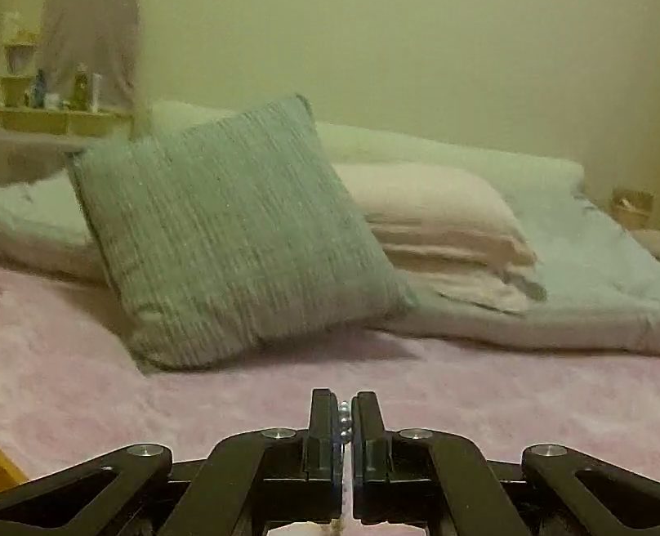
Looking through the camera, the spot at pixel (2, 439) is about 0.5 meters away.
For the spot at pixel (29, 42) versus the spot at pixel (15, 342), the deeper object is the spot at pixel (29, 42).
In terms of distance to the camera, between the spot at pixel (392, 506) and the spot at pixel (354, 82) the larger belongs to the spot at pixel (354, 82).
The distance from the camera to the spot at pixel (542, 120) is 2.0 meters.
Seen from the camera, the spot at pixel (647, 118) lies at a depth of 2.0 meters.
